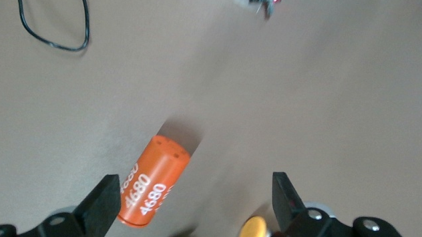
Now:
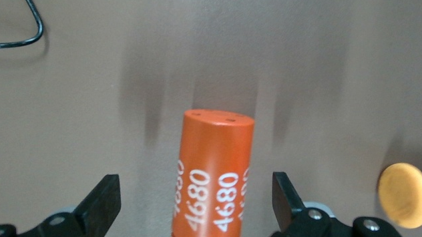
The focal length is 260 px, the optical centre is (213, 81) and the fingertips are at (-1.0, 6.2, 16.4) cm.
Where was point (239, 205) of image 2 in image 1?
[158, 204]
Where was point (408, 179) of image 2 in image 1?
[257, 228]
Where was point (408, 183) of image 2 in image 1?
[256, 230]
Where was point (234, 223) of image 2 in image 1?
[150, 212]
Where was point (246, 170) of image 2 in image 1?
[172, 186]
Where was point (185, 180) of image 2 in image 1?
[135, 177]
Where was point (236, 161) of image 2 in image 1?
[168, 178]
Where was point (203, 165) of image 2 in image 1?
[149, 173]
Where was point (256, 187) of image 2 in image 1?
[173, 196]
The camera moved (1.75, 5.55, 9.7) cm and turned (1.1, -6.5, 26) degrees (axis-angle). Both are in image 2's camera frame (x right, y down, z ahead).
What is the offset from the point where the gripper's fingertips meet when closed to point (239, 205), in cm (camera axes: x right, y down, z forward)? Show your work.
Same point in image 1: (158, 204)
Lens distortion: small, but the parallax is too slight for a reliable depth
Depth ≈ 15.4 cm
Right of the camera = (x − centre x) × depth / focal length = (239 − 213) × 15.4 / 260 = 1.5 cm
Down from the camera = (y − centre y) × depth / focal length = (205 − 81) × 15.4 / 260 = 7.3 cm
From the fingertips = (right, down, depth) − fingertips = (1.5, 7.3, 15.4) − (-1.0, 6.2, 16.4) = (2.5, 1.1, -1.0) cm
Is that point where the fingertips would close? maybe
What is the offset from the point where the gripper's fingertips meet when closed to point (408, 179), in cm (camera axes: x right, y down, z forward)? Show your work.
Same point in image 1: (257, 228)
Lens distortion: small
With the camera's turn undone = (257, 228) rotated by (-1.1, 6.5, -26) degrees = (353, 198)
Shift in x = 353 − 408 = -55 px
Pixels from centre = 353 − 213 = 140 px
Depth = (focal length × move right − pixels from centre × move ahead) / shift = (260 × 1.75 − 140 × 9.7) / (-55) = (455 − 1358) / (-55) = -903 / (-55) = 16.4 cm
Right of the camera = (x − centre x) × depth / focal length = (408 − 213) × 16.4 / 260 = 12.3 cm
Down from the camera = (y − centre y) × depth / focal length = (179 − 81) × 16.4 / 260 = 6.2 cm
From the fingertips = (right, down, depth) − fingertips = (12.3, 6.2, 16.4) − (-1.0, 6.2, 16.4) = (13.3, 0.0, 0.0) cm
Is that point where the fingertips would close? no
